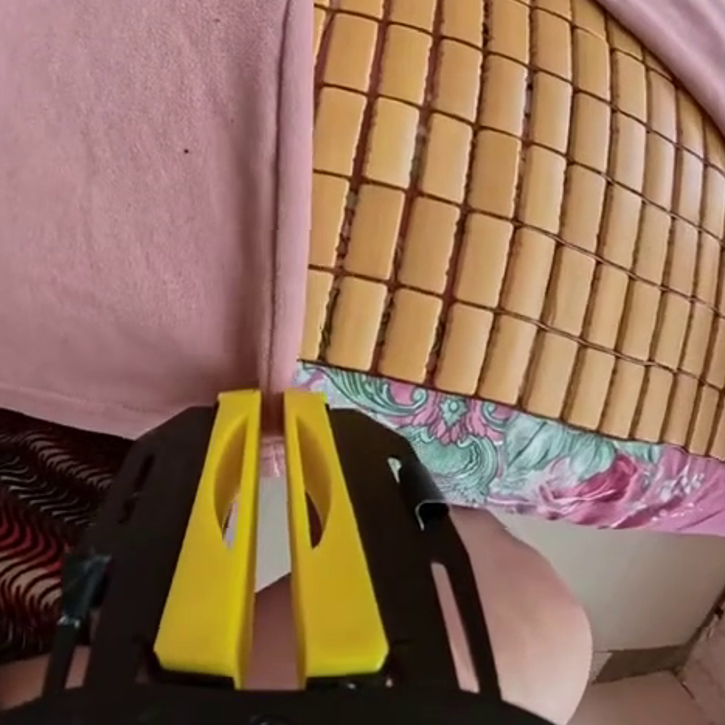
pixel (65, 232) range from camera (mm)	133
pixel (11, 590) range from camera (mm)	205
pixel (581, 345) range from camera (mm)	185
pixel (593, 458) range from camera (mm)	197
pixel (180, 545) range from camera (mm)	67
